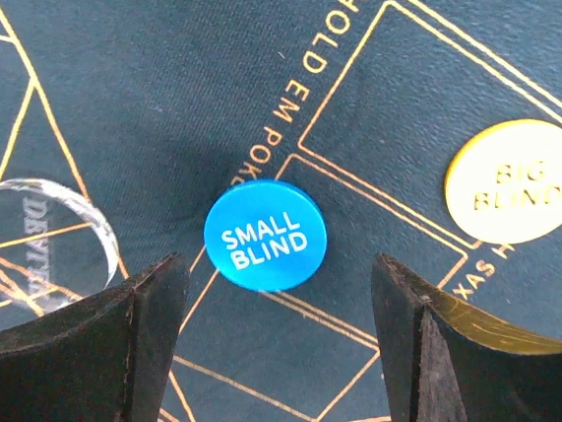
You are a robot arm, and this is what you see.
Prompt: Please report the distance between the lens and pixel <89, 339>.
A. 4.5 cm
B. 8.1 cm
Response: B

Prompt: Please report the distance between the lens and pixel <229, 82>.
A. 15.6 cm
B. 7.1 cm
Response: A

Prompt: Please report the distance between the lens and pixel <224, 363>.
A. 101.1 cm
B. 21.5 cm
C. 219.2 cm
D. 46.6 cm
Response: B

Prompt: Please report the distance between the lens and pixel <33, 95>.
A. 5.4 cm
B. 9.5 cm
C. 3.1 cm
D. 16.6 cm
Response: D

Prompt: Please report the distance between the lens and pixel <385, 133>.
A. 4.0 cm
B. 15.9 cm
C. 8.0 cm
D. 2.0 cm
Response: B

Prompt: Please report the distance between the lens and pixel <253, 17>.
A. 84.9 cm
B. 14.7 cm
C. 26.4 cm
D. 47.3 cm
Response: B

